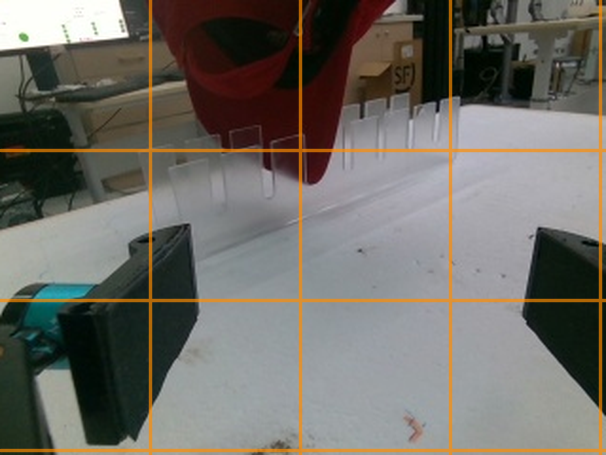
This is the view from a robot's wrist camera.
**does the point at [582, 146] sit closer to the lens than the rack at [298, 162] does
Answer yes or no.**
no

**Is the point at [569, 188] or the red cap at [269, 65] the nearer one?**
red cap at [269, 65]

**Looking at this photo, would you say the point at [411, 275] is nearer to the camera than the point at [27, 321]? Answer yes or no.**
no

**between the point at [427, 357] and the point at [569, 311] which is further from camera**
point at [427, 357]

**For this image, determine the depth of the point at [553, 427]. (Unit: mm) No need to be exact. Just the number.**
147

